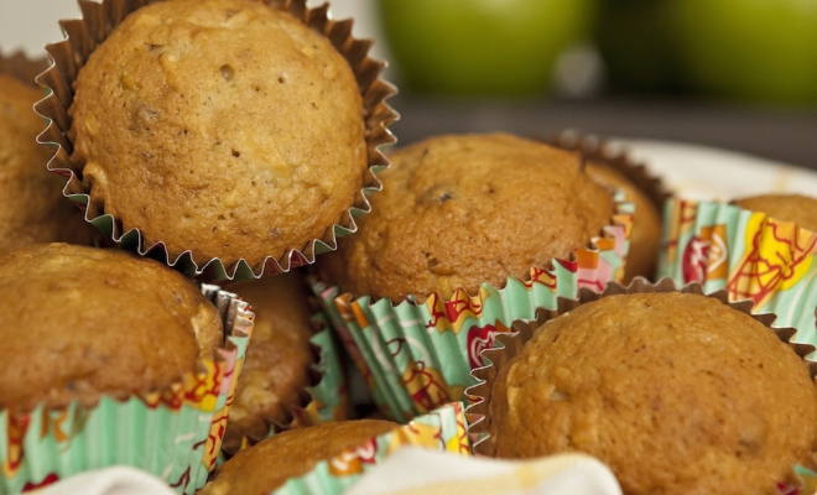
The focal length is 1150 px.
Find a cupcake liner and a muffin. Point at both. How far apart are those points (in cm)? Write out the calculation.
Cupcake liner: at (457, 324), depth ≈ 24.1 cm
Muffin: at (469, 218), depth ≈ 24.6 cm
Gap across the image ≈ 2.3 cm
Depth gap = 24.6 - 24.1 = 0.5 cm
Straight-line distance = √(gap across the image² + depth gap²) = √(2.3² + 0.5²) = 2.4 cm
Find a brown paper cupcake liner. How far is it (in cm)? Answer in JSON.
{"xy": [308, 397], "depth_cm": 25.3}
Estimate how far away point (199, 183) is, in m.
0.225
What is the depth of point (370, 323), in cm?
24.7
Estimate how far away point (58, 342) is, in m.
0.200
